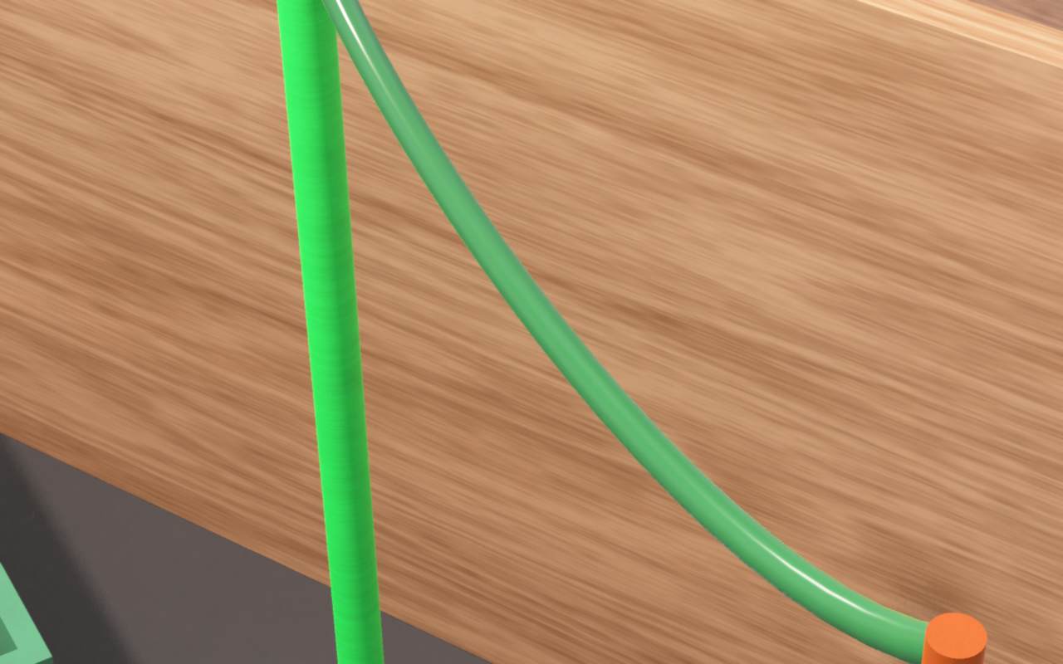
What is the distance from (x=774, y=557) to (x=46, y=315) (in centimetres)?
82.3

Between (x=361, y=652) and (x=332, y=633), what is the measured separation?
7.00 inches

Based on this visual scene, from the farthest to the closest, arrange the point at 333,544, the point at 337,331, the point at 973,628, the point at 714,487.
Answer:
the point at 333,544 > the point at 337,331 > the point at 714,487 > the point at 973,628

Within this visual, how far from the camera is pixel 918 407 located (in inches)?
42.38

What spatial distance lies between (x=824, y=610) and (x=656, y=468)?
7.6 centimetres

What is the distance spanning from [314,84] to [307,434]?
0.524 metres

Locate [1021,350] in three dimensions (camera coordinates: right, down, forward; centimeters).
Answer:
(18.5, 0.7, 102.8)

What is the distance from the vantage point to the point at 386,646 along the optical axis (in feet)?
3.775

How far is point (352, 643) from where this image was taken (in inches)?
38.48

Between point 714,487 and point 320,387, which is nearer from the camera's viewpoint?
point 714,487

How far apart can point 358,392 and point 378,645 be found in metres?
0.126

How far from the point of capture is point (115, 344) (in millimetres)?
1361

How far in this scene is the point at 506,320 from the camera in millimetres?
1184

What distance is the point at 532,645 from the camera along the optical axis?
131.8cm

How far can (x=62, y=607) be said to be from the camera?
117.0cm

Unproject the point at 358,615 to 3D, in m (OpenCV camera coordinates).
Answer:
(-0.062, 0.101, 0.967)

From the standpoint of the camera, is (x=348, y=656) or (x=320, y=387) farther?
(x=348, y=656)

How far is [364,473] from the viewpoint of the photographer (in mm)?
925

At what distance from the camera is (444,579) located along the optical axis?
132.6 cm

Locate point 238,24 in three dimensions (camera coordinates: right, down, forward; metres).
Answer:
(-0.125, -0.132, 1.164)

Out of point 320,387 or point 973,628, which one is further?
point 320,387

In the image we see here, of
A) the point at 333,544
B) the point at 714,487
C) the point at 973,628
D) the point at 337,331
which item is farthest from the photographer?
the point at 333,544

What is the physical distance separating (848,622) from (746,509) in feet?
1.921
